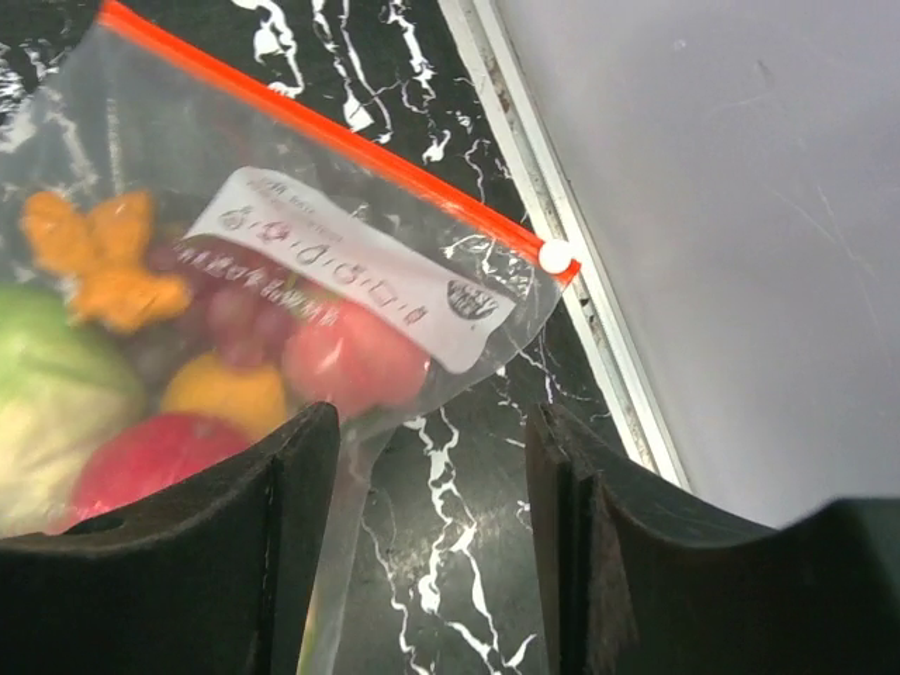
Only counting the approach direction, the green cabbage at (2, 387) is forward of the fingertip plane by 4.9 cm.
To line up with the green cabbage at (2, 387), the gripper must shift left.
